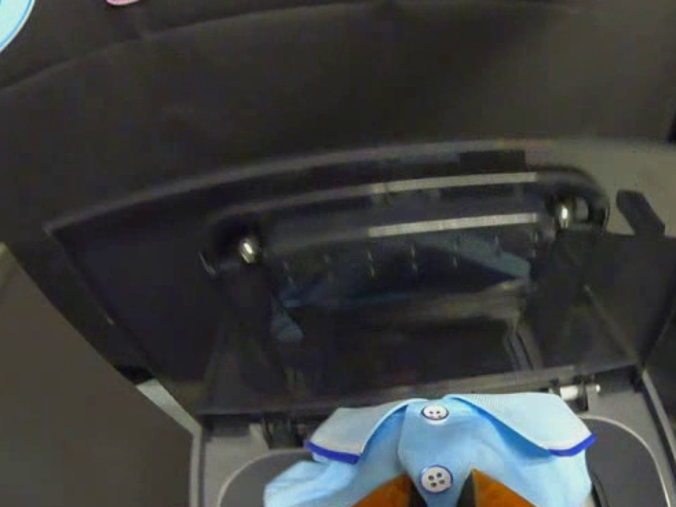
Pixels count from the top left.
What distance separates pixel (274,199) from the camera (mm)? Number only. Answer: 202
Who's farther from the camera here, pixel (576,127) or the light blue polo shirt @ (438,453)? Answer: pixel (576,127)
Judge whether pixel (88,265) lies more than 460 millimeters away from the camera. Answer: No
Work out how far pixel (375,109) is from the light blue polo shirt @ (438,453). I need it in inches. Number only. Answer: 24.7
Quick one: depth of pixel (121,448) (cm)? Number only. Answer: 26.6
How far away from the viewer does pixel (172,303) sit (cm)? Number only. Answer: 24.6
